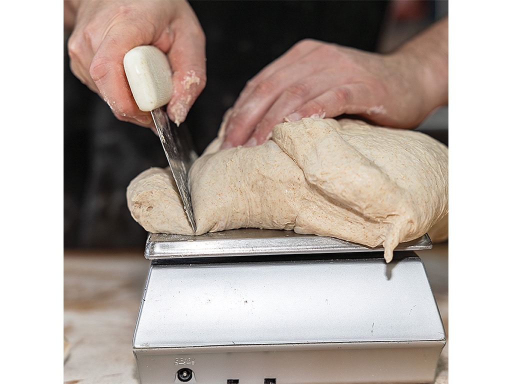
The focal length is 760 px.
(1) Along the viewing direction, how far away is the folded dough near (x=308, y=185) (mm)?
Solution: about 607 millimeters
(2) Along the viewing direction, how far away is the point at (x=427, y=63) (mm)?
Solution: about 831 millimeters
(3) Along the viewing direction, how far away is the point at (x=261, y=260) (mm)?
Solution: about 608 millimeters
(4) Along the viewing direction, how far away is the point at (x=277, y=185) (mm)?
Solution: about 618 millimeters
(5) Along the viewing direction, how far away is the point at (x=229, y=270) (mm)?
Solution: about 599 millimeters
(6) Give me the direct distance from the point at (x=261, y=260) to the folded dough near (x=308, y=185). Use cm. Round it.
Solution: about 7 centimeters
